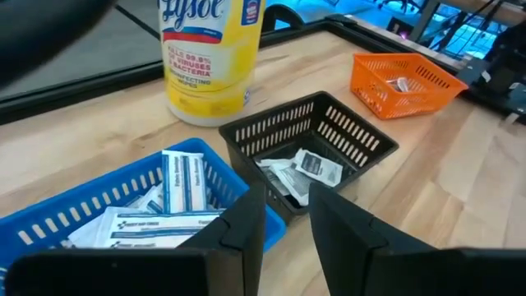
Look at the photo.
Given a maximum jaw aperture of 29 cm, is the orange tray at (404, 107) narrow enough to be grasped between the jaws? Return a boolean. True
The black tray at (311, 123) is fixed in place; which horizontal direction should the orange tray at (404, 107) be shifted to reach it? Left
